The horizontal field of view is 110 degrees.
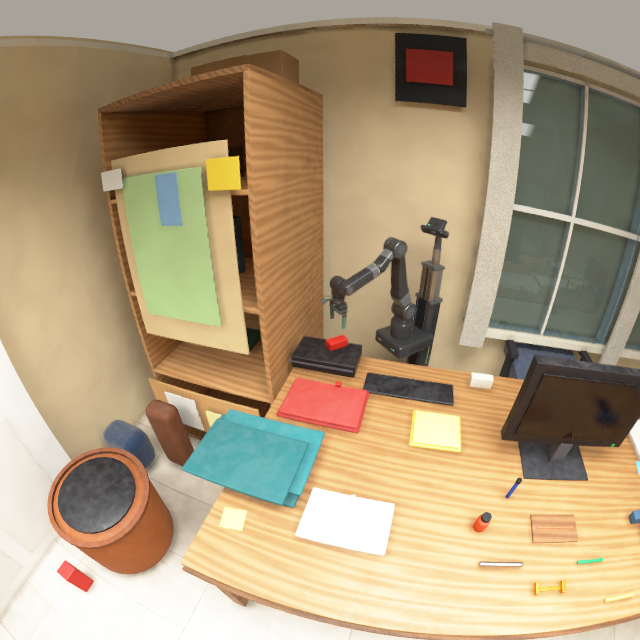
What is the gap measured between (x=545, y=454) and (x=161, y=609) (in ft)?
6.918

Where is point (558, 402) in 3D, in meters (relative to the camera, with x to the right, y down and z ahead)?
(0.908, 0.314, 1.013)

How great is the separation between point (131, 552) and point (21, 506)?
0.777m

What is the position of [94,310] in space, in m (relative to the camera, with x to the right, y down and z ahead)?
(-1.507, -0.063, 1.870)

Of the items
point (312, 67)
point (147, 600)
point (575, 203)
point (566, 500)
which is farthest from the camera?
point (312, 67)

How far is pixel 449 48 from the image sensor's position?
1444 millimetres

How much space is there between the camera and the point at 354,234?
2.336 meters

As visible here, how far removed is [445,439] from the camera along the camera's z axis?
4.391 ft

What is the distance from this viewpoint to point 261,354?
213.9 cm

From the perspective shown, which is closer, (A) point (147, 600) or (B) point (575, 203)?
(A) point (147, 600)

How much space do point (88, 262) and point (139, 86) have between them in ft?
4.376

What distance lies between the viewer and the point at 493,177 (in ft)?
5.389

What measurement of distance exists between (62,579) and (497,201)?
3.512 metres

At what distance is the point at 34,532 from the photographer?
119.2cm

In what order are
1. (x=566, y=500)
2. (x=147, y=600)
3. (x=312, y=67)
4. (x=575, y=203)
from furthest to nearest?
(x=312, y=67), (x=575, y=203), (x=147, y=600), (x=566, y=500)

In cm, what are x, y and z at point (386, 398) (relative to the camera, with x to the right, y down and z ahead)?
(33.6, 39.7, 162.9)

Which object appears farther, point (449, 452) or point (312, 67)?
point (312, 67)

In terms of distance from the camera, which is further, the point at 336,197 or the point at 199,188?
the point at 336,197

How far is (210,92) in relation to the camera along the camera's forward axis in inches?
51.20

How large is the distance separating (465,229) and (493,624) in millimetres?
2193

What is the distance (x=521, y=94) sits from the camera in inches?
52.65

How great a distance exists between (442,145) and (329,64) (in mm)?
933

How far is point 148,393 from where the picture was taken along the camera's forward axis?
2.497 metres
